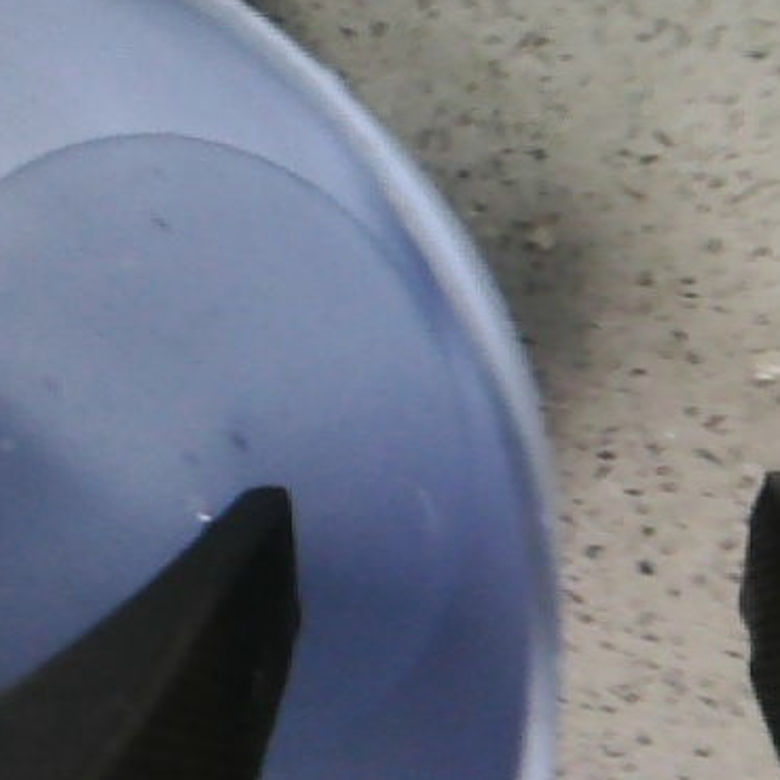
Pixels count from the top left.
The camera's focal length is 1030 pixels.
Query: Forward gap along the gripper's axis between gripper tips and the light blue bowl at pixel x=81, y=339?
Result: about 2.7 in
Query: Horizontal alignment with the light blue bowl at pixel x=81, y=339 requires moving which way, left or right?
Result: left
